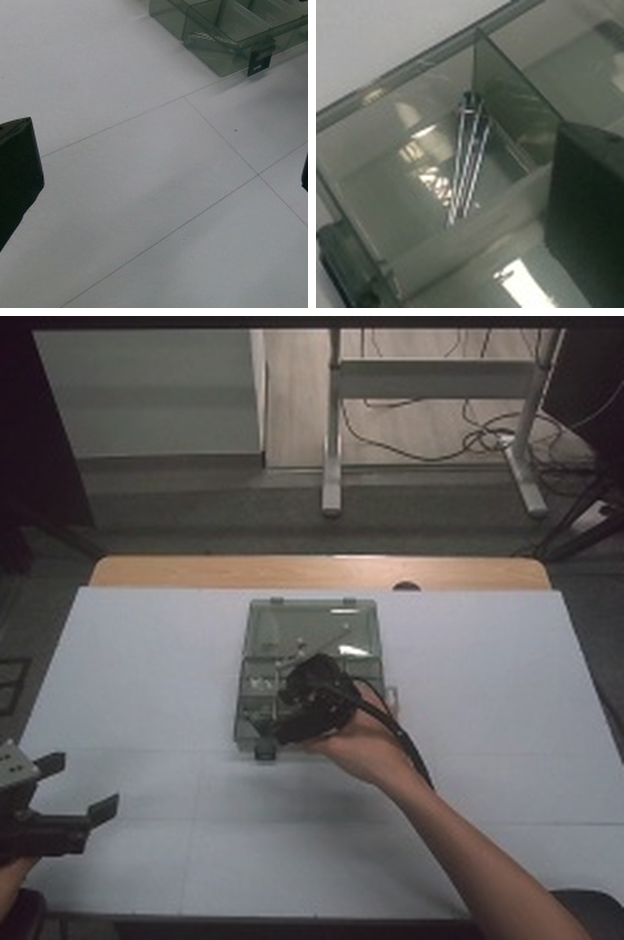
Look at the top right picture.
* **estimated 3D distance, the box near (379,106) to the small latch near (347,279):** 5.2 cm
* **the box near (379,106) depth from viewpoint:** 16.4 cm
* **camera depth of the point at (329,133):** 15.8 cm
* **the small latch near (347,279) observed depth:** 14.6 cm
* **the point at (600,259) depth estimate:** 9.0 cm
* **camera-nearest of the point at (595,48) and the point at (492,206):** the point at (492,206)
* **the point at (319,294) camera distance:** 17.2 cm
